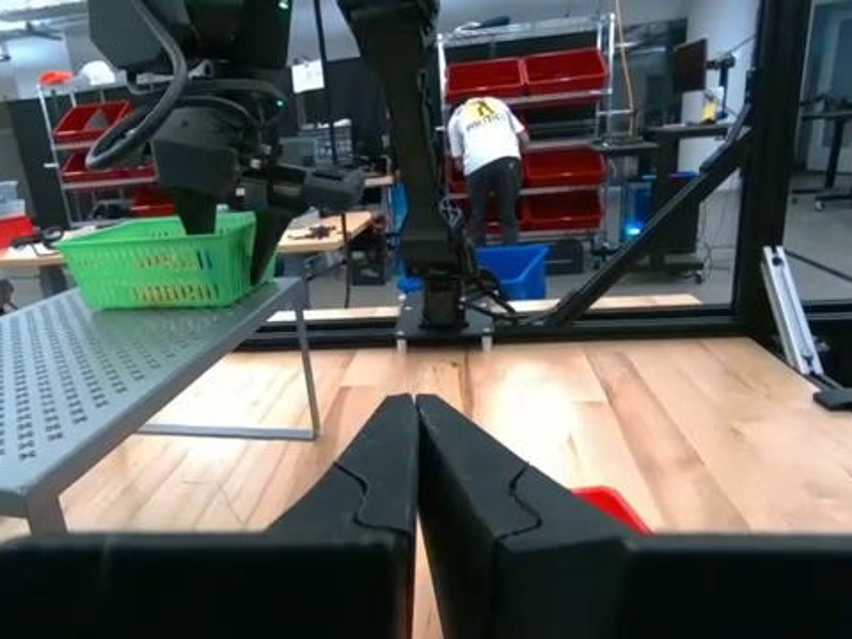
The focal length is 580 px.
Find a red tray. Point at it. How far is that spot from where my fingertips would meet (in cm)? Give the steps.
Where the fingertips would meet: pixel (416, 425), depth ~ 11.0 cm
Red tray: pixel (565, 71), depth ~ 353.7 cm
Forward = object depth - fingertip depth = 353.7 - 11.0 = 342.7 cm
Right of the fingertips ~ 124.1 cm
Down from the fingertips ~ -158.3 cm
Distance = sqrt(forward**2 + right**2 + down**2) = sqrt(342.7**2 + 124.1**2 + (-158.3)**2) = 397.4 cm
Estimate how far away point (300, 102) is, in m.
4.363
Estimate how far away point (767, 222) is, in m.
0.630
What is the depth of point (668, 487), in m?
0.423
